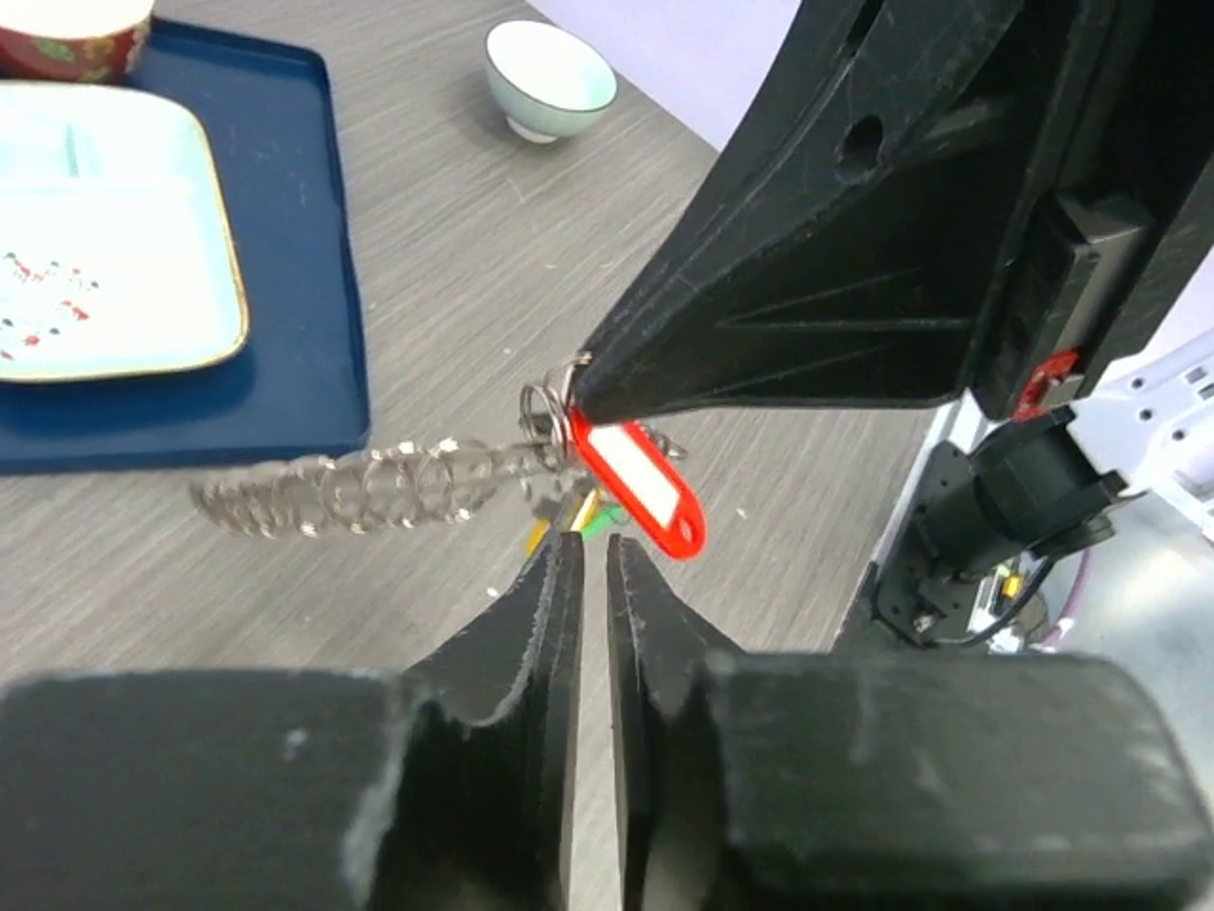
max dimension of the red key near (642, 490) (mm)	38
